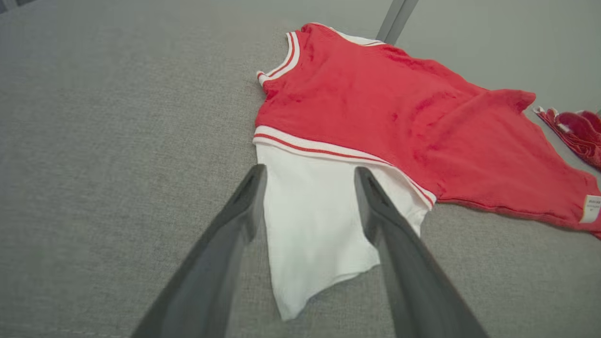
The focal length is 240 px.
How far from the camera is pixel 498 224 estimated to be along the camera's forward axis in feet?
0.647

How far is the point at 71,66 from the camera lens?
0.584ft

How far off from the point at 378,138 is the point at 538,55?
0.825 meters

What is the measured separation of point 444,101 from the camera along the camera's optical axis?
0.285 m

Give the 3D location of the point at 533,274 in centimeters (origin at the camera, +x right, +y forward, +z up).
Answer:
(19.0, 18.1, -8.7)

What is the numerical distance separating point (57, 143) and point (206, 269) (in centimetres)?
15.5

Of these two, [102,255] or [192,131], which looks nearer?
[102,255]

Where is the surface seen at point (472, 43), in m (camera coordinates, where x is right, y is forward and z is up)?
(0.496, 0.639, 0.362)

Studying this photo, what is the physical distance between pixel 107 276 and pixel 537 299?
0.295 metres

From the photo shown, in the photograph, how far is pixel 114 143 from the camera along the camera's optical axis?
15.1cm

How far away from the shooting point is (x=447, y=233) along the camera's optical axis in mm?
181

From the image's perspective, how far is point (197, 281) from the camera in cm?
6.1

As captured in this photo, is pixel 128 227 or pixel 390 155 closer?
pixel 128 227

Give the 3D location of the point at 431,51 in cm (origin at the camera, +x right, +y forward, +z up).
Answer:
(38.7, 66.8, 34.8)

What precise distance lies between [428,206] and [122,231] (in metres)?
0.209

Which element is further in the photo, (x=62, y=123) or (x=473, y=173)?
(x=473, y=173)

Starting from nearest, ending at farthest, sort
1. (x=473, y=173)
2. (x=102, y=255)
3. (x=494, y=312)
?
1. (x=102, y=255)
2. (x=494, y=312)
3. (x=473, y=173)

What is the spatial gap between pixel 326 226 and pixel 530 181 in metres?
0.246

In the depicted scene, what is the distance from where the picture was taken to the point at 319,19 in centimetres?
62.4

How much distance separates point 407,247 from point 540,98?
106.1 centimetres

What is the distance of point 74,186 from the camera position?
133mm

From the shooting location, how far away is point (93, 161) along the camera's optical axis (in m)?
0.142

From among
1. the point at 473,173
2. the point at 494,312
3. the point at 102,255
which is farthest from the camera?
the point at 473,173
